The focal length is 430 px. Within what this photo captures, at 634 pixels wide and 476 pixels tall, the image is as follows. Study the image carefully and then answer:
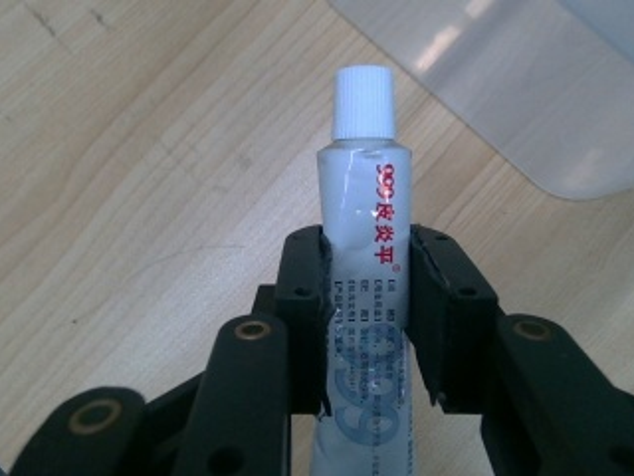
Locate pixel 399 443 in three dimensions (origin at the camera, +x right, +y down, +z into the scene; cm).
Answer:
(1.8, 4.5, 9.3)

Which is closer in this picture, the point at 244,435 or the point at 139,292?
the point at 244,435

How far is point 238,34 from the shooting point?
0.647ft

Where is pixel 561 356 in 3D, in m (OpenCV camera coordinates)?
(0.037, 0.018, 0.065)

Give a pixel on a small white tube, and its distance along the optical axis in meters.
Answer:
[363,229], 0.093 meters

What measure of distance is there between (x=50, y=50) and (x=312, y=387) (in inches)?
8.11

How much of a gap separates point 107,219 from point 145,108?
53 millimetres

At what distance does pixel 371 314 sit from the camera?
0.308ft

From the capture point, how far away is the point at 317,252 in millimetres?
91

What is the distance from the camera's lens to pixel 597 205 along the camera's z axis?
185 millimetres

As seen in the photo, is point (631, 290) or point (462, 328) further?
point (631, 290)

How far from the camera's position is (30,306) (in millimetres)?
186

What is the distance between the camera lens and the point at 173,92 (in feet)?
0.639

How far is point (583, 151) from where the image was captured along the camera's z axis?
7.34 inches

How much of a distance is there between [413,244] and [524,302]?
112 millimetres

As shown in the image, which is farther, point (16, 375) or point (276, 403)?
point (16, 375)

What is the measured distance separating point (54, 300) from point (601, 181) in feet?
0.799

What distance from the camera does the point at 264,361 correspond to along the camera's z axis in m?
0.065
